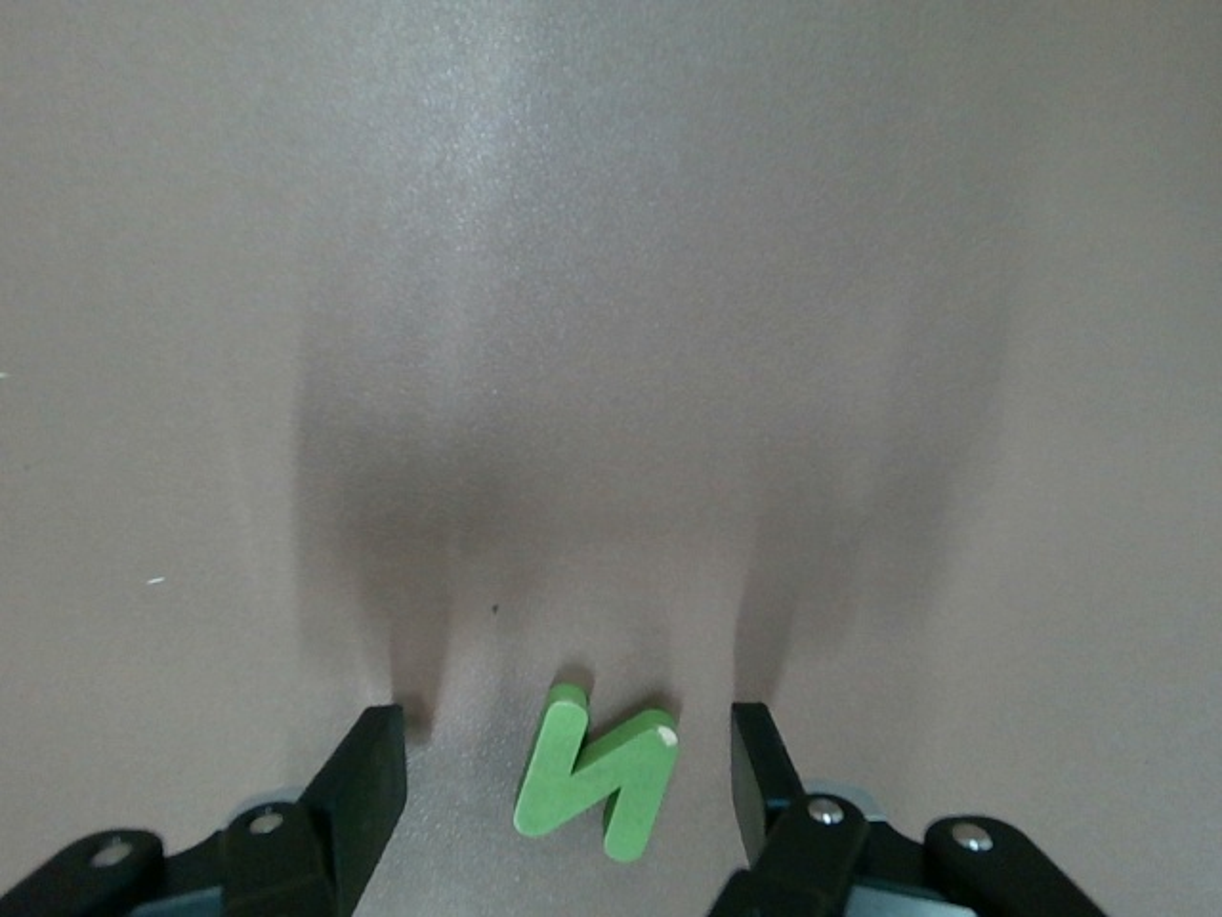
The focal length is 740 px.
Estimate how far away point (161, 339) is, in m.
0.15
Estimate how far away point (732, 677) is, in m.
0.16
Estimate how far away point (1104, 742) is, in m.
0.17
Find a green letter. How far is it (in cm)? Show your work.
Position in the image: (600, 772)
Opposite edges: (530, 754), (662, 793)
Apparent span = sqrt((662 - 530)^2 + (793 - 754)^2) = 138 px
True span: about 3.0 cm
Depth = focal length * true span / apparent span = 740 * 3.0 / 138 = 16.1 cm
